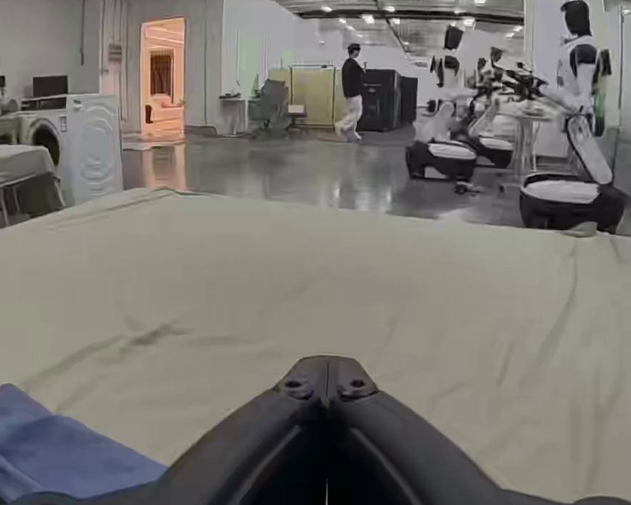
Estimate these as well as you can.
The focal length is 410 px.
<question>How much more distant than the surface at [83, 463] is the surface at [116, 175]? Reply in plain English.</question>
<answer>Relative to the surface at [83, 463], the surface at [116, 175] is further back by 2.59 m.</answer>
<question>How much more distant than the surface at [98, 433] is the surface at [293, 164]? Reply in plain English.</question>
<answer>Relative to the surface at [98, 433], the surface at [293, 164] is further back by 4.46 m.</answer>
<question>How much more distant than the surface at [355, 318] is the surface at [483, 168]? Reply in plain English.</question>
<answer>Relative to the surface at [355, 318], the surface at [483, 168] is further back by 3.87 m.</answer>
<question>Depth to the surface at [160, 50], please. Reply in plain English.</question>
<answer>The z-distance from the camera to the surface at [160, 50] is 7.15 m.</answer>
